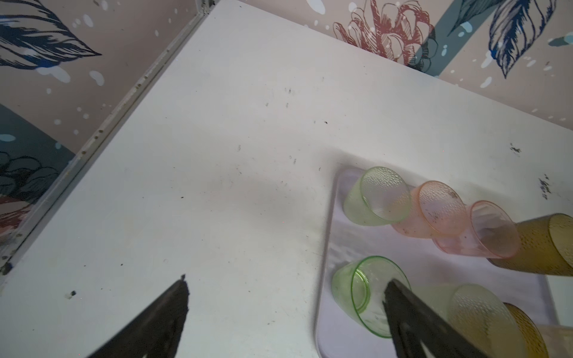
(1) Is the frosted green tumbler at (x=361, y=281) positioned to the left or right of the gripper in this frame?
Solution: right
(2) which direction should the robot hand go, and how much, to face the tray at (x=343, y=338) straight on
No need to be exact.
Solution: right 8 cm; down 21 cm
(3) How far is the tray at (x=343, y=338) in front of your fingers, counting only the direction they point? No need to be exact.
Solution: 8 cm
(4) Along the approach direction, how far is the frosted green tumbler at (x=361, y=281) past the fingertips? No need to be exact.
Solution: 13 cm
